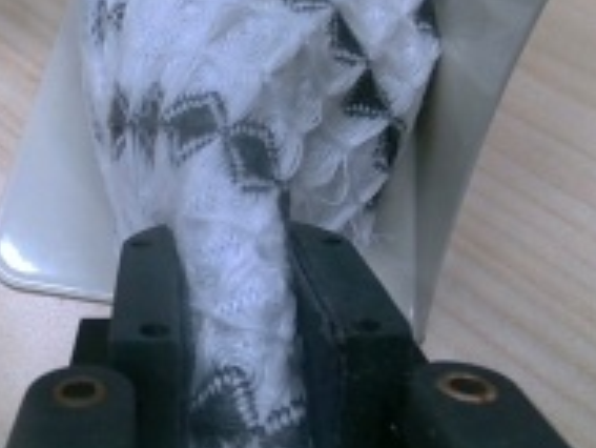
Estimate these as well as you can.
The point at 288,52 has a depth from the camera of 4 inches.
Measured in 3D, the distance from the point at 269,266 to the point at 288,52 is 1 inch.
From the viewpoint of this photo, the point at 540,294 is 6 inches away.
